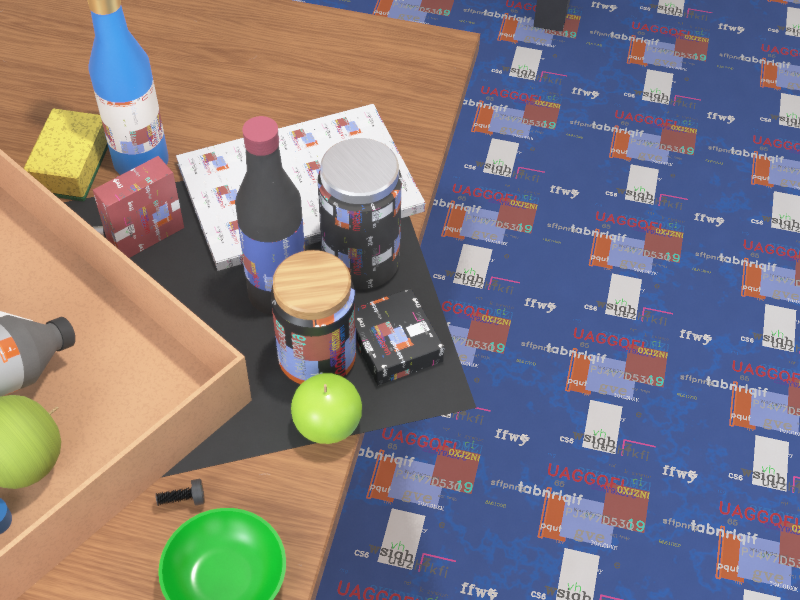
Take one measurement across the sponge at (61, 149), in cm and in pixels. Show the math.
Physical span ~ 6.8 cm
Edge pixels: (38, 139), (99, 165)
Apparent span = sqrt((99 - 38)**2 + (165 - 139)**2) = 66 px
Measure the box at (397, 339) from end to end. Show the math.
Physical span ~ 8.0 cm
Edge pixels: (382, 298), (410, 373)
Apparent span = sqrt((410 - 382)**2 + (373 - 298)**2) = 80 px
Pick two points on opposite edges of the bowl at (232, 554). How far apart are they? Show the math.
Physical span ~ 10.3 cm
Edge pixels: (161, 554), (284, 554)
Apparent span = 284 - 161 = 123 px
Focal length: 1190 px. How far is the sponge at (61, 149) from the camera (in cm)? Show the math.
Distance = focal length * physical span / apparent span = 1190 * 6.8 / 66 = 122.6 cm
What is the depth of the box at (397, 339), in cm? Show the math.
Distance = focal length * physical span / apparent span = 1190 * 8.0 / 80 = 119.0 cm
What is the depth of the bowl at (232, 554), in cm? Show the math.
Distance = focal length * physical span / apparent span = 1190 * 10.3 / 123 = 99.7 cm
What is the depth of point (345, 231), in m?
1.116
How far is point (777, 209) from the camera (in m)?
2.119
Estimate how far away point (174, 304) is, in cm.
109.0
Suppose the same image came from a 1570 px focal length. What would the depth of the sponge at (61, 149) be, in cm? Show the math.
Distance = focal length * physical span / apparent span = 1570 * 6.8 / 66 = 161.8 cm
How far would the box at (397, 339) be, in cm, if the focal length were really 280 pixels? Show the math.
Distance = focal length * physical span / apparent span = 280 * 8.0 / 80 = 28.0 cm
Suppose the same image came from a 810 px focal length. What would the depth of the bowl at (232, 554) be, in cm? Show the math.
Distance = focal length * physical span / apparent span = 810 * 10.3 / 123 = 67.8 cm
